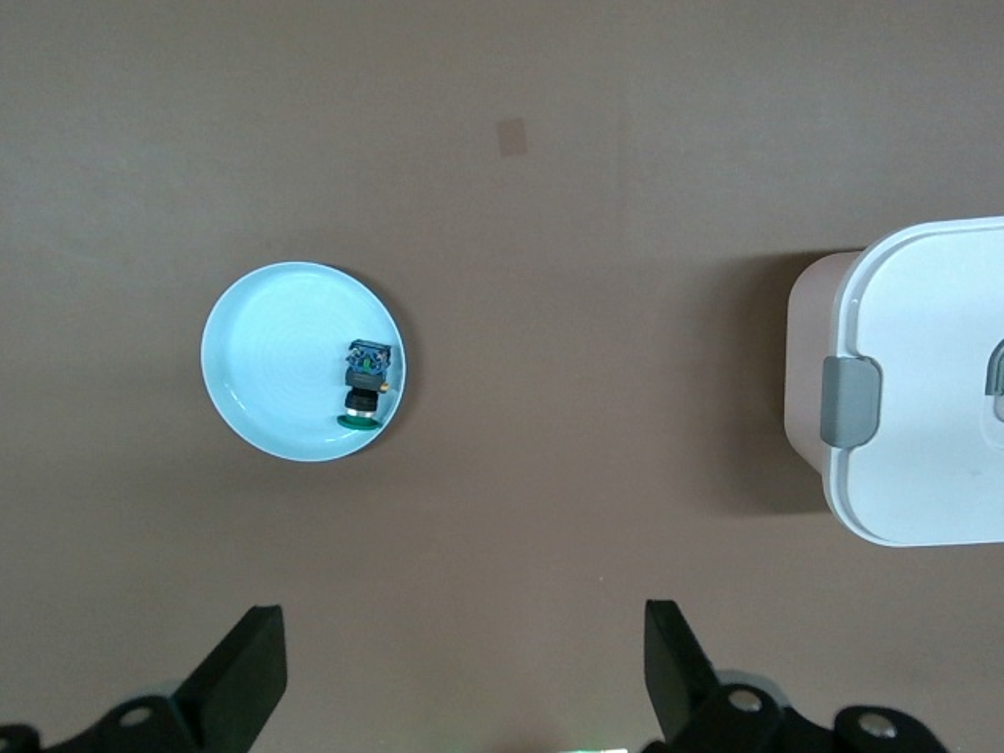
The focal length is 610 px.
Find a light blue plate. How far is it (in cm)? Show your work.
Location: (284, 325)
Edges: (201, 361), (405, 361)
Size in the image = 405 - 201 = 204 px
Real size ≈ 18.6 cm
Depth = focal length · real size / size in the image = 610 · 18.6 / 204 = 55.6 cm
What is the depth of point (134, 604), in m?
0.62
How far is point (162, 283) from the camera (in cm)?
55.1
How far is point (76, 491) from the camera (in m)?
0.59
